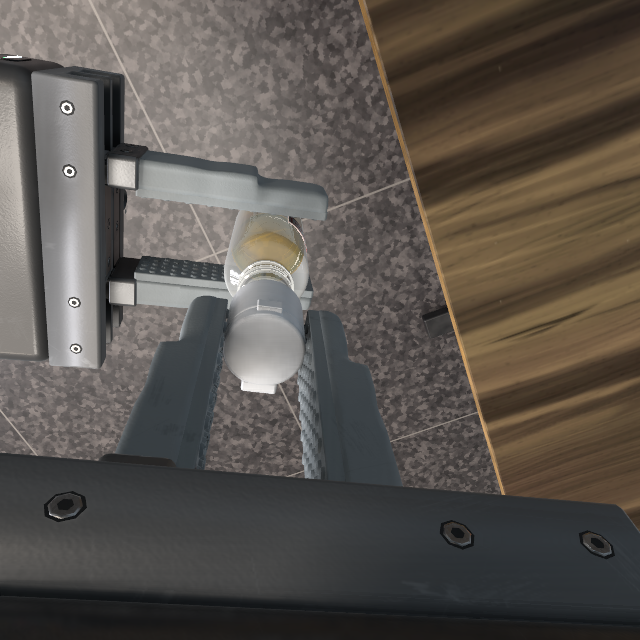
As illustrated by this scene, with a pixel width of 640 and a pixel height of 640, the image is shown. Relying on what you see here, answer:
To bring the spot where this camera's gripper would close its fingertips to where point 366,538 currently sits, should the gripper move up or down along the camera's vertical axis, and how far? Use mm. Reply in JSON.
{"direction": "down", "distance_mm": 24}

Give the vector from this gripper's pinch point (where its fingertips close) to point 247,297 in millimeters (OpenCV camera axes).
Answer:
(-4, -10, -10)

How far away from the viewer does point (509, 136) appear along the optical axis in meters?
0.28

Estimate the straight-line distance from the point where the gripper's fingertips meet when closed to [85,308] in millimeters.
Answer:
88

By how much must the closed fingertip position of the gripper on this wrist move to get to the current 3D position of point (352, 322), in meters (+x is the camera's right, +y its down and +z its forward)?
(0.088, 0.002, 1.002)

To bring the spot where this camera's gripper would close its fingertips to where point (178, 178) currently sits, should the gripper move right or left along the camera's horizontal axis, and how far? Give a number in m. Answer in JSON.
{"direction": "left", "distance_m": 0.037}

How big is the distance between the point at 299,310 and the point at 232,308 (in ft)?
0.06

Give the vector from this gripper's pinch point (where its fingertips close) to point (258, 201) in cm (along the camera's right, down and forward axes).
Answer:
(-0.7, -5.0, 4.8)

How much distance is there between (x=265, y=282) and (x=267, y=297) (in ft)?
0.04

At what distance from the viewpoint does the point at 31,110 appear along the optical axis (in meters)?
0.18

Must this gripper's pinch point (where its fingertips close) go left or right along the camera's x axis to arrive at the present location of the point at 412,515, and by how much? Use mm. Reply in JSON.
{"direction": "right", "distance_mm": 30}

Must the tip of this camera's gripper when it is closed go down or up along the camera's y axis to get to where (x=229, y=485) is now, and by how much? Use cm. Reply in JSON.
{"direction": "down", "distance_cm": 1.9}

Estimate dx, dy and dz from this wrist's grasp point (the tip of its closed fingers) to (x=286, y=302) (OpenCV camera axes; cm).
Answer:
(0.7, -0.9, -1.1)

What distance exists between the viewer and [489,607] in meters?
0.06

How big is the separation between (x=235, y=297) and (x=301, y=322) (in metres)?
0.02

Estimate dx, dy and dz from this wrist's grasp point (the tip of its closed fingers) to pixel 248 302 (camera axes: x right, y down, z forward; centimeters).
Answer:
(-0.3, -0.9, -1.4)

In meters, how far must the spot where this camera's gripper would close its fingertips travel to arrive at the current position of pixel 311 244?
0.93

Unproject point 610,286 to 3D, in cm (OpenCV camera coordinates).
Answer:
(17.4, -2.0, 32.0)

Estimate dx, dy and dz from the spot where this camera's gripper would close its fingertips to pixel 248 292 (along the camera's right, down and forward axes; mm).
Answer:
(-4, -12, -7)

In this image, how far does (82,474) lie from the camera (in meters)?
0.07
